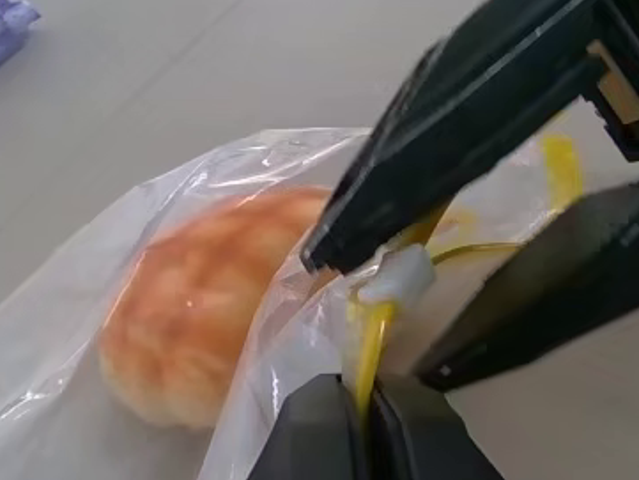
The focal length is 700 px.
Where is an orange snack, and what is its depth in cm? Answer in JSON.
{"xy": [172, 337], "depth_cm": 17.6}
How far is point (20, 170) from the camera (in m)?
0.336
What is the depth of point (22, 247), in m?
0.285
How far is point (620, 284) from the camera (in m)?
0.105
